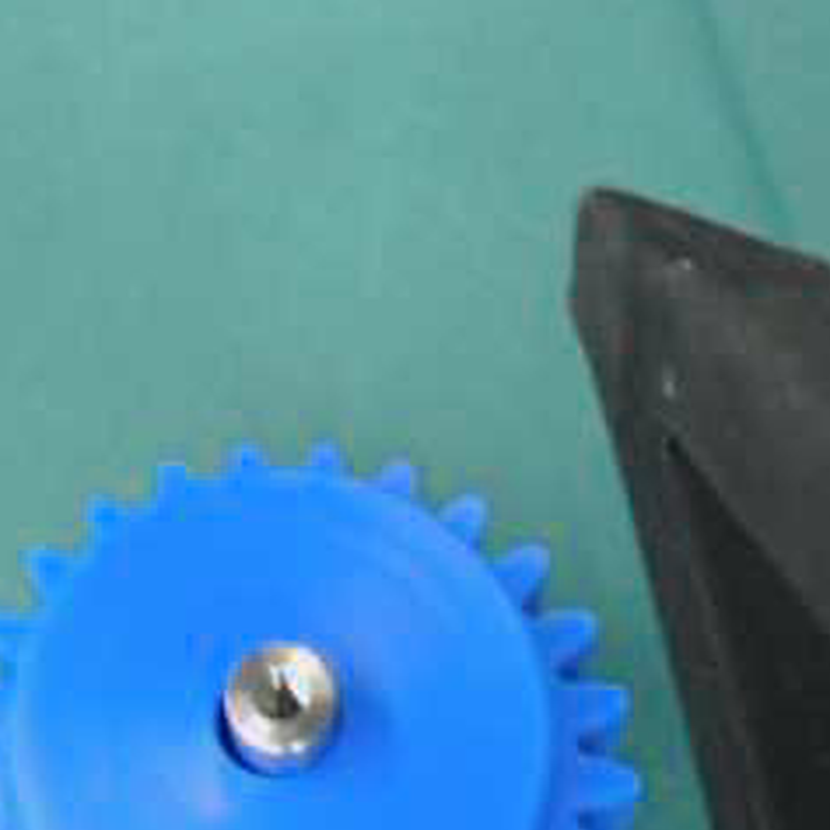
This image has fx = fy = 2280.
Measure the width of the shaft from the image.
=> Probably around 0.012m.
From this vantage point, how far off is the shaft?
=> That's 0.243m.
